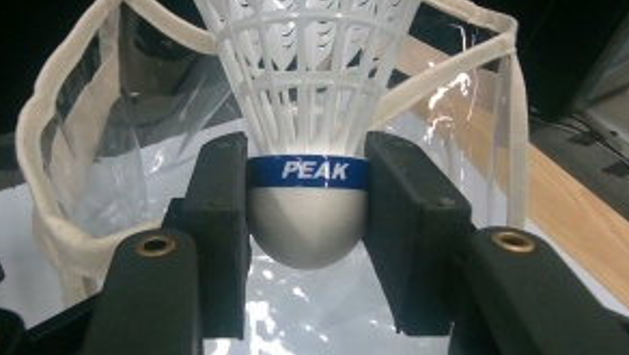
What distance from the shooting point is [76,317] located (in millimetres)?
68

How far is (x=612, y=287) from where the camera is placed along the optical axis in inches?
15.83

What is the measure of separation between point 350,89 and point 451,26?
26.5 centimetres

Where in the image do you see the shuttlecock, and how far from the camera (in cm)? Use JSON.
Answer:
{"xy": [309, 87], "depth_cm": 9.6}

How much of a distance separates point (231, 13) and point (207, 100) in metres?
0.180

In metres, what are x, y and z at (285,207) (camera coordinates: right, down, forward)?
(-0.006, 0.006, 0.097)

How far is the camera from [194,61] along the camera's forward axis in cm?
23.5

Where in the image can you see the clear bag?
[138, 140]

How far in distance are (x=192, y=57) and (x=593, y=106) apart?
6.070 ft

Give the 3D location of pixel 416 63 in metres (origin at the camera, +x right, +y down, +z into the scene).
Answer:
(0.073, -0.082, 0.345)

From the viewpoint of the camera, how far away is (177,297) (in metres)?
0.061

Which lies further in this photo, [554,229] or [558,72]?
[558,72]

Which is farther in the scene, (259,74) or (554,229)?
(554,229)

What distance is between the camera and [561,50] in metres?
1.389

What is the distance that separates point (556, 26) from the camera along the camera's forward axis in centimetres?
131.2

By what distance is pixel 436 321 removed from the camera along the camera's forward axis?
86 mm

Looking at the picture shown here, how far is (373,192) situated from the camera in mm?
101

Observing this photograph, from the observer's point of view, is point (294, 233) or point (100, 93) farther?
point (100, 93)

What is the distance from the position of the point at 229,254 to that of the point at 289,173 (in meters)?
0.025
